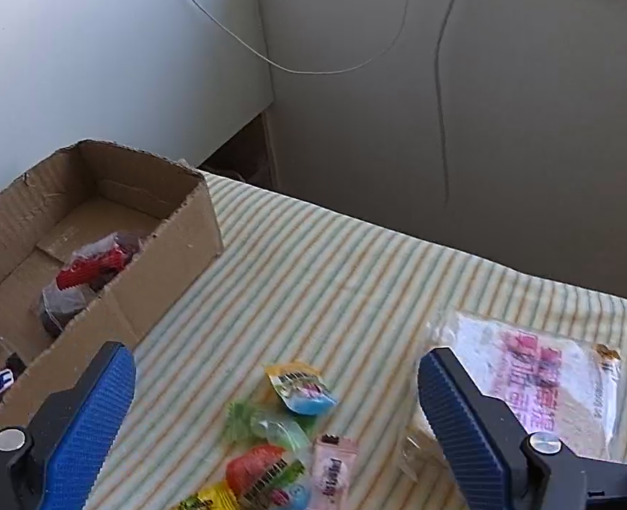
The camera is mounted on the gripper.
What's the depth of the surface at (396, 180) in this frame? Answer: 70 cm
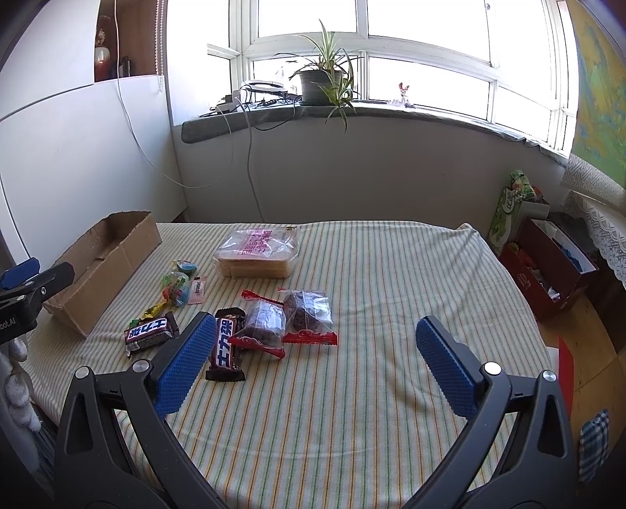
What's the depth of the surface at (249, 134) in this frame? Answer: 65 cm
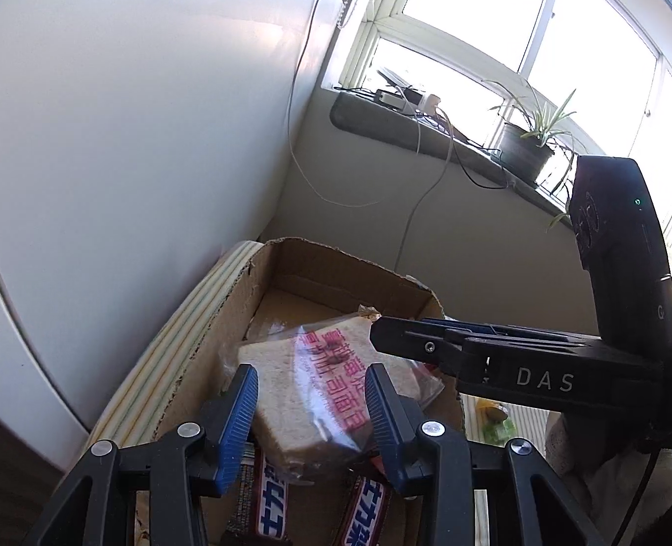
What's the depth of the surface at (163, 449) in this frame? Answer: 6 cm
